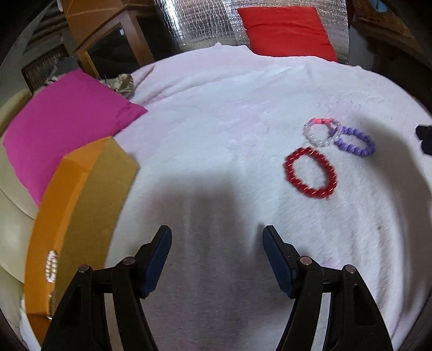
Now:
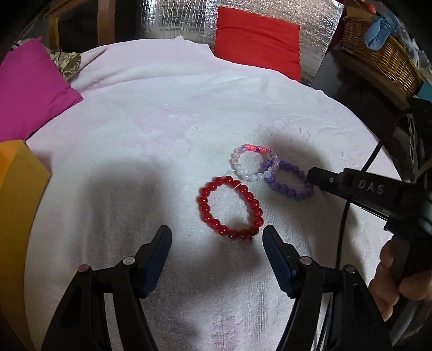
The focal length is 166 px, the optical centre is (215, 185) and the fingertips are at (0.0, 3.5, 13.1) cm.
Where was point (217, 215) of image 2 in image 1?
[303, 176]
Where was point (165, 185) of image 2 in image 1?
[256, 157]
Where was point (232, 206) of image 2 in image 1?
[314, 168]
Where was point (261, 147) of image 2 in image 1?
[325, 118]
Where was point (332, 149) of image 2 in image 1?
[381, 114]
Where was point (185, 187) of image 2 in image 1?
[272, 157]
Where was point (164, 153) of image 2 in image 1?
[248, 134]
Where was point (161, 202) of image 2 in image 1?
[255, 171]
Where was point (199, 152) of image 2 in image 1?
[277, 129]
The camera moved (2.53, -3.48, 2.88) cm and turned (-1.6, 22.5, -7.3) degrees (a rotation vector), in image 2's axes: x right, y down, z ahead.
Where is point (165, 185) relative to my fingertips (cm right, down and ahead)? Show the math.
In image 1: (256, 157)
Lens distortion: small
Without the rotation = (256, 157) rotated by (1.6, -22.5, 7.3) degrees = (194, 154)
Parallax in y = 154 - 185 = -31 px
Pixels from centre = 154 - 185 = -31 px
Depth = (focal length * move down - pixels from centre * move ahead) / parallax = (166 * (-3.48) - (-31) * 2.88) / (-31) = (-577.68 - (-89.28)) / (-31) = -488.4 / (-31) = 15.8 cm
Right of the camera ~ -4.9 cm
Down from the camera ~ -0.1 cm
From the fingertips = (right, down, depth) - fingertips = (-4.9, -0.1, 15.8) - (0.0, 3.5, 13.1) = (-4.9, -3.6, 2.7) cm
Between the fingers? no
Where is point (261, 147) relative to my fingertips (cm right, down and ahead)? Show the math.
In image 1: (325, 118)
Lens distortion: too large to triangulate
Depth by eye ~ 19.6 cm
Right of the camera ~ 5.7 cm
Down from the camera ~ -4.8 cm
From the fingertips = (right, down, depth) - fingertips = (5.7, -4.8, 19.6) - (0.0, 3.5, 13.1) = (5.7, -8.3, 6.5) cm
Between the fingers? no
